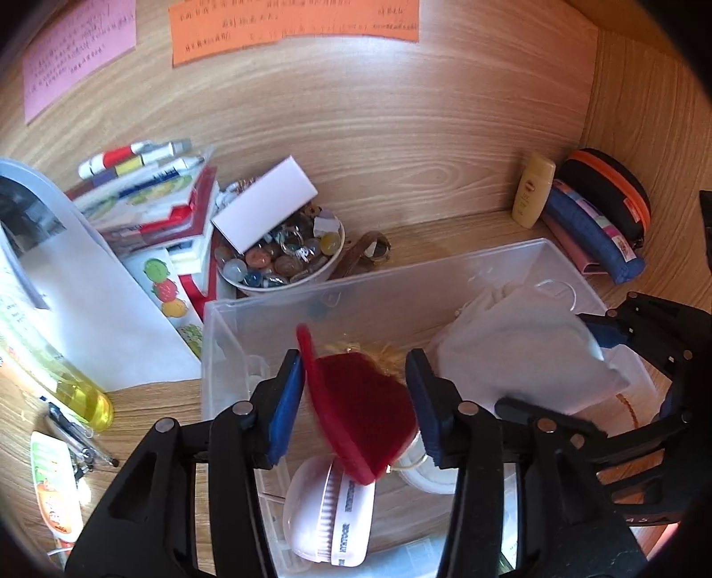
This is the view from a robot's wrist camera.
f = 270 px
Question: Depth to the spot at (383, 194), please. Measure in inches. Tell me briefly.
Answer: It's roughly 11.0 in from the lens.

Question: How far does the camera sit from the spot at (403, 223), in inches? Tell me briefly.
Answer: That's 12.3 in.

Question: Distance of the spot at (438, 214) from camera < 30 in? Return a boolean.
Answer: true

